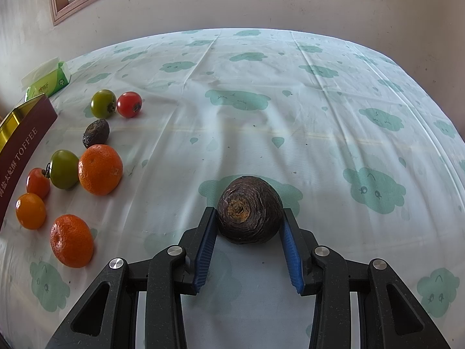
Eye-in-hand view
the dark fruit at (250,213) width across (cm): 3.7
the green tomato at (103,105) observed depth (cm): 18.4
